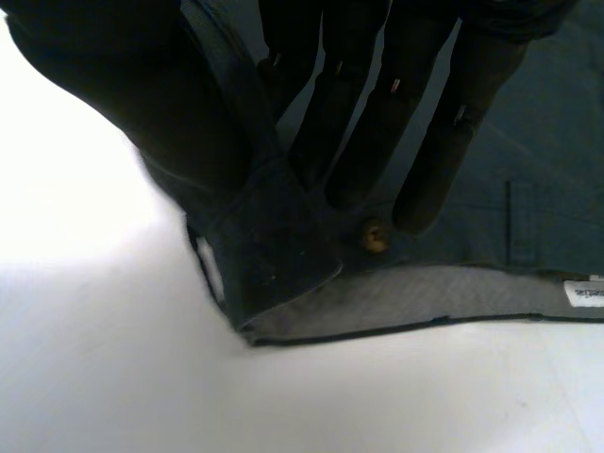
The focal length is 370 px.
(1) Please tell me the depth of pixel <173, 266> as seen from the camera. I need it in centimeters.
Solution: 28.0 cm
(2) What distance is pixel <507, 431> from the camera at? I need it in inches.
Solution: 11.1 in
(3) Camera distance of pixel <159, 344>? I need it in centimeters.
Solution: 26.5 cm
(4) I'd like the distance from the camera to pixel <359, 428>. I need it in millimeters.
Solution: 269 mm
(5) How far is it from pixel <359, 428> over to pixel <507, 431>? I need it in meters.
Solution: 0.118 m
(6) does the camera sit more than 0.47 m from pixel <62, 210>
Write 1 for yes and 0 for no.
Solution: 0
